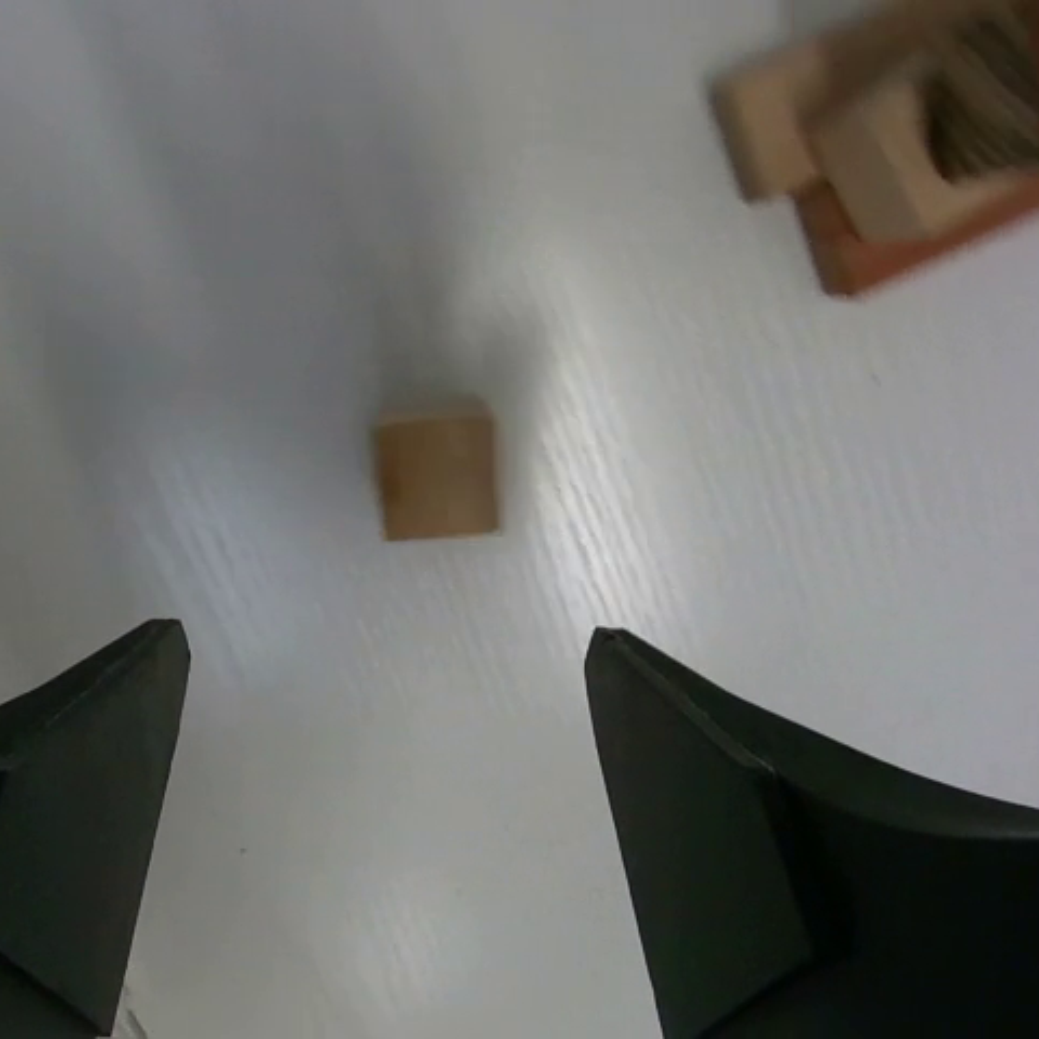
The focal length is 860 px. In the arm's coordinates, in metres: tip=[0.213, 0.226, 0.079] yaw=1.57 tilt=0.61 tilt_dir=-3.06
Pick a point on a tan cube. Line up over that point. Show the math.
Tan cube: pixel (433, 455)
Going straight down, the gripper lands at: (394, 551)
Gap right in the picture ≈ 0.009 m
Gap up in the picture ≈ 0.024 m
Picture right, in the arm's axes = (cos(yaw), sin(yaw)) = (cos(1.57), sin(1.57)) = (0.001, 1.000)
Picture up, in the arm's axes = (-sin(yaw), cos(yaw)) = (-1.000, 0.001)
Move = gap right × picture right + gap up × picture up = 0.009 × (0.001, 1.000) + 0.024 × (-1.000, 0.001) = (-0.024, 0.009) m
Target = tip + move = (0.213, 0.226) + (-0.024, 0.009) = (0.189, 0.235) m
Length of the move = √((-0.024)² + 0.009²) = 0.026 m
Lined up before moving (within 0.02 m)? 0.026 ≥ 0.02, so no
